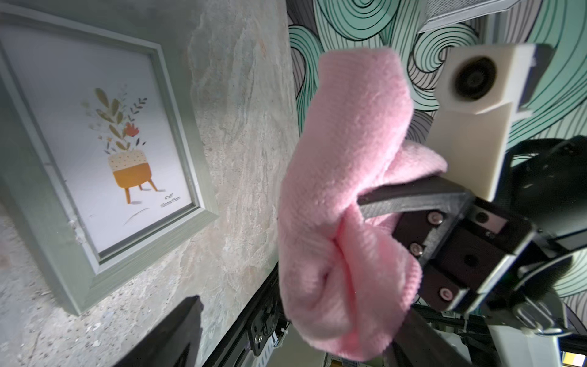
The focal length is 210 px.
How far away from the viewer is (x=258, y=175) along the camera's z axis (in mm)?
372

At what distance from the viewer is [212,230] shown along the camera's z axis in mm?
271

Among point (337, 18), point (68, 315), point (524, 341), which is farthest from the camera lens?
point (337, 18)

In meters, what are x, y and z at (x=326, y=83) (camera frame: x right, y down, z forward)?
(0.012, -0.034, 0.076)

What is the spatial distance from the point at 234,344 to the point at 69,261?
9.54 inches

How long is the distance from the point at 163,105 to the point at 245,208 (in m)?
0.181

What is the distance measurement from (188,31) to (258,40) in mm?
176

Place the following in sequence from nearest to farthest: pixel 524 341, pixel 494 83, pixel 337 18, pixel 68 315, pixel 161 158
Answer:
pixel 494 83 → pixel 68 315 → pixel 161 158 → pixel 524 341 → pixel 337 18

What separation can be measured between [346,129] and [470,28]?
1.875ft

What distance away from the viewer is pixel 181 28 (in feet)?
0.773

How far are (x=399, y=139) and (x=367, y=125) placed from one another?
0.048ft

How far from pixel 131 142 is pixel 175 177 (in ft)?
0.162

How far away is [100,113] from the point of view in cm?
16.0

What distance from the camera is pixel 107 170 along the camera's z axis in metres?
0.163

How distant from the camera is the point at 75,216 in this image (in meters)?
0.148

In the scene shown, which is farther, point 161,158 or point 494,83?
point 161,158

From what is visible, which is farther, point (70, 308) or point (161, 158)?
point (161, 158)

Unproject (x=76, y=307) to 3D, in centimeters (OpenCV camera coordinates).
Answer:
(-16.1, 8.6, 14.9)

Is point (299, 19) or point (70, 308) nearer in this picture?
point (70, 308)

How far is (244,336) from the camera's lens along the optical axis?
321 millimetres

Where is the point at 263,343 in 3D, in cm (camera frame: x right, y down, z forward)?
(-5.3, 26.0, 35.4)

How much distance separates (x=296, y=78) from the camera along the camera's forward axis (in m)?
0.584

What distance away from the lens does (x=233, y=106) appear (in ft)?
1.032
